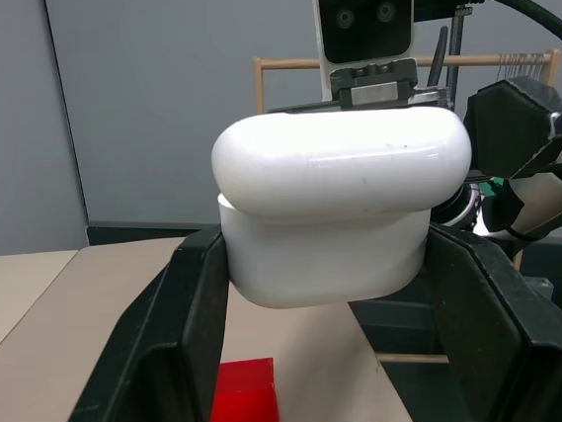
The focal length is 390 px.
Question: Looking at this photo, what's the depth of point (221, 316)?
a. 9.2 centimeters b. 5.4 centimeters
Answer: a.

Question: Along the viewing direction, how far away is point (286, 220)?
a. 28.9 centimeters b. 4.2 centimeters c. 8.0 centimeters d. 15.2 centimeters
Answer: c.

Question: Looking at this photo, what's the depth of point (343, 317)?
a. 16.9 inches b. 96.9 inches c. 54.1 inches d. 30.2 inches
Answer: a.

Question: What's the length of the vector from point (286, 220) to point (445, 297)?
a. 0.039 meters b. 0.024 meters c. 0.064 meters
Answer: a.

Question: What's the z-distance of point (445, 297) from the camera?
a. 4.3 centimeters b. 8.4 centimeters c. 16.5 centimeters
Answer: b.

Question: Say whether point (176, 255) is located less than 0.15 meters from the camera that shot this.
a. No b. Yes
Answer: b.

